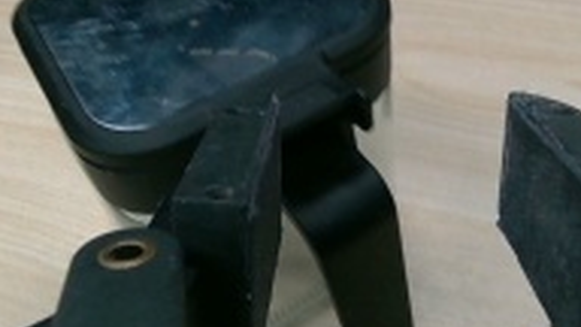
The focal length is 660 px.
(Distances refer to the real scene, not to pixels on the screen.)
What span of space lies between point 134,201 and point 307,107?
0.036m

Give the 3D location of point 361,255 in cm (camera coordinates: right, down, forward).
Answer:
(1.4, 1.7, 12.6)

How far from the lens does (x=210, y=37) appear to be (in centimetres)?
14.1

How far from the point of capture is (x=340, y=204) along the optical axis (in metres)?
0.122

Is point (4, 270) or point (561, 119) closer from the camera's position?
point (561, 119)

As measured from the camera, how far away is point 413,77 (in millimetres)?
249

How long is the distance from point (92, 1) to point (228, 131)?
0.272ft

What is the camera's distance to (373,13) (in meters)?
0.136

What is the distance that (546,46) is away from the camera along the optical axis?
25.1 cm

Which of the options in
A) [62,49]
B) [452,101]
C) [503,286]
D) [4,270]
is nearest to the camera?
[62,49]

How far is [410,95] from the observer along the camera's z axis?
0.243m

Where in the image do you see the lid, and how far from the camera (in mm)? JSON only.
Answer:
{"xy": [204, 19], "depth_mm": 145}

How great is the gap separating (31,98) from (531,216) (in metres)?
0.231

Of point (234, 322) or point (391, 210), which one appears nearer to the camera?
point (234, 322)

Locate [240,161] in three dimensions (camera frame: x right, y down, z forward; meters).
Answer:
(-0.006, 0.000, 0.080)

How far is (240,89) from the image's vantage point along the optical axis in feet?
0.413

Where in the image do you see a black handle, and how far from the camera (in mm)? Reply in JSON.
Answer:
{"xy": [355, 225], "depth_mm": 122}

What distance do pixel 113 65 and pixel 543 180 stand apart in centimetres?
9.3

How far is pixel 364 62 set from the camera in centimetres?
13.4
